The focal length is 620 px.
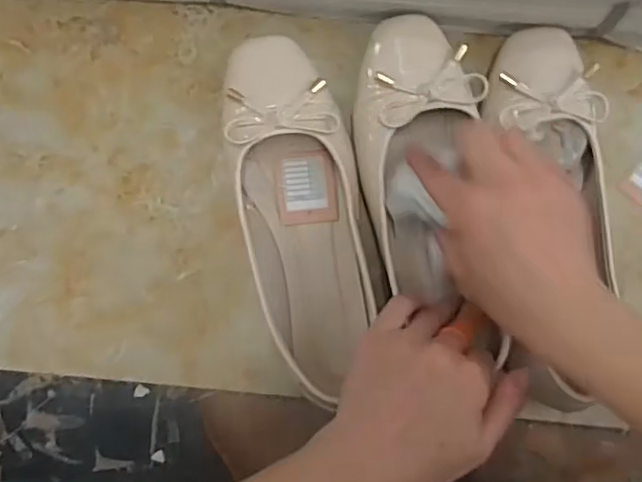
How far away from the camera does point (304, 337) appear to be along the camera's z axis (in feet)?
1.399

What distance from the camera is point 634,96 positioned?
45.5cm

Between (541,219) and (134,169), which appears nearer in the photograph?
(541,219)

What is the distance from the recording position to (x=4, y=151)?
43.7cm

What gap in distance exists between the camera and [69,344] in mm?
437

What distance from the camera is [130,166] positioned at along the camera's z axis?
43.9 centimetres

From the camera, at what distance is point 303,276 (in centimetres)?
43.2

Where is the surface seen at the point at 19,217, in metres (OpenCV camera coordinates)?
(-0.211, -0.016, 0.436)

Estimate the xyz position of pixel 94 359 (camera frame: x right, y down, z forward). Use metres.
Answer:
(-0.158, 0.083, 0.436)

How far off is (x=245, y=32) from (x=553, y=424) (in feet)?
1.177

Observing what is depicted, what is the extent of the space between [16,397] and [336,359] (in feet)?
0.763

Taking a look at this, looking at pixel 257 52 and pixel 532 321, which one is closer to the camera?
pixel 532 321

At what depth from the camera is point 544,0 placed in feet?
1.353

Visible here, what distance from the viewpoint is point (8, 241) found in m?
0.435

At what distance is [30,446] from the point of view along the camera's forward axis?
0.447 m

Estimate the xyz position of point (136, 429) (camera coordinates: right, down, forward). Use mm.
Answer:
(-132, 135, 448)

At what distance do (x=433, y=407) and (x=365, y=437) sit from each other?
40 millimetres

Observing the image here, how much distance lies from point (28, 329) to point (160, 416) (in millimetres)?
111

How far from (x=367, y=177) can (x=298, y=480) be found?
0.200 meters

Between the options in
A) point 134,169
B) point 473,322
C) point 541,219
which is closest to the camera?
point 541,219

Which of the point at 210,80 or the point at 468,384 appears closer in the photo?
the point at 468,384

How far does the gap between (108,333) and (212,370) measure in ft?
0.253

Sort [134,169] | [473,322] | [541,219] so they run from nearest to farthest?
[541,219] < [473,322] < [134,169]
